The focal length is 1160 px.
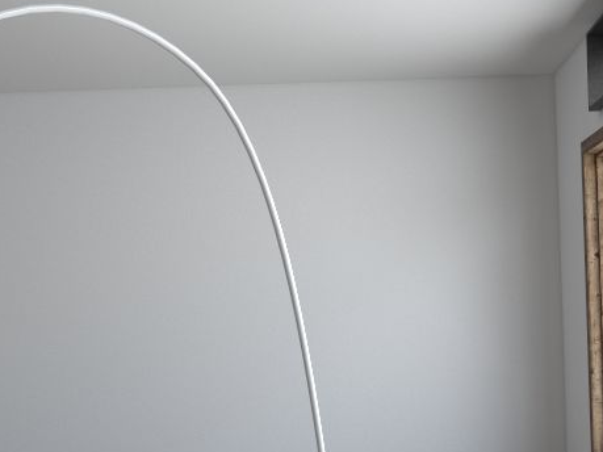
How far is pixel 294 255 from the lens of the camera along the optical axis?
799 centimetres

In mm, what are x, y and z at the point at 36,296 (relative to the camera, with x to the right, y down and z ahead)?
(-1836, 488, 8068)

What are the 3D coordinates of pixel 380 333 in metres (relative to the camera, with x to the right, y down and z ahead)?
(0.54, 0.73, 7.93)

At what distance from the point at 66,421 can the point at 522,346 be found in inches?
125

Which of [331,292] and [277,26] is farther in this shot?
[331,292]

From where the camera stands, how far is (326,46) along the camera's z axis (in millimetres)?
6972

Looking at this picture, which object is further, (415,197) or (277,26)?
(415,197)

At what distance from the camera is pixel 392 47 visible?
7.05m

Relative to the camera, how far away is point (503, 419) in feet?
25.7

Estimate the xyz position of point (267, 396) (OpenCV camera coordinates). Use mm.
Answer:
(-231, 1167, 7934)

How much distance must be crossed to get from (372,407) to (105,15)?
5.47 m

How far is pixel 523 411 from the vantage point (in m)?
7.84

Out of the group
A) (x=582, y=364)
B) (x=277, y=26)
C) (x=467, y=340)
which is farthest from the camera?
(x=467, y=340)

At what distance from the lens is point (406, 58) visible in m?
7.36

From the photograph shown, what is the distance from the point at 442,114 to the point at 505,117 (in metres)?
0.43

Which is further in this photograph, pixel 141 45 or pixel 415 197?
pixel 415 197

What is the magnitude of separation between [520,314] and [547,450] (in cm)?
94

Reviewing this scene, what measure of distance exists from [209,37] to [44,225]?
2183mm

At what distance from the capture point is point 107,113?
320 inches

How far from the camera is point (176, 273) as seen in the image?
8.03 metres

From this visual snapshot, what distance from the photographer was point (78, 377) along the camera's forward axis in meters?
8.01

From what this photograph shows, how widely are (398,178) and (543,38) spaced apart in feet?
5.07

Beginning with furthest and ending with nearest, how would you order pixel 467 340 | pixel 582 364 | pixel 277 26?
pixel 467 340
pixel 582 364
pixel 277 26
